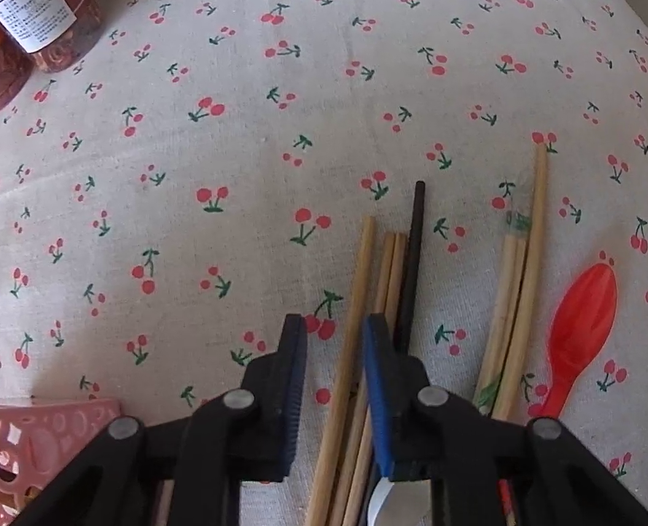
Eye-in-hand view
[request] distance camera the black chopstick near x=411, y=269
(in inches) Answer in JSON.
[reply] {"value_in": 5.3}
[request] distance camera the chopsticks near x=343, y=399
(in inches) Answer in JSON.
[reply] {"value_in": 4.9}
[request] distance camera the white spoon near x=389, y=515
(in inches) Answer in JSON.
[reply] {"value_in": 4.0}
